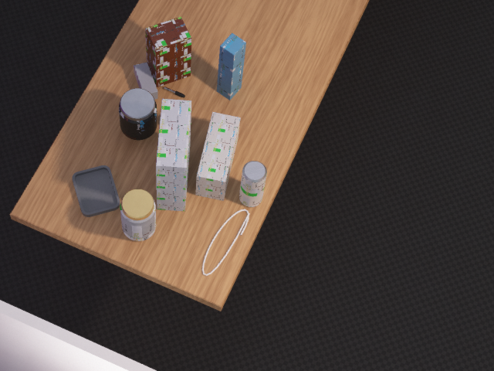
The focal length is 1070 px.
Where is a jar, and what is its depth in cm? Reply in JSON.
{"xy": [137, 114], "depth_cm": 238.8}
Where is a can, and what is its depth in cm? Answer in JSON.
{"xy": [252, 183], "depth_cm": 230.5}
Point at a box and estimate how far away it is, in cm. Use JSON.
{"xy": [218, 156], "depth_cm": 235.9}
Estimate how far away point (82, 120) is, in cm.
248.7
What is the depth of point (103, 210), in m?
2.376
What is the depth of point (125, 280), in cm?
297.0
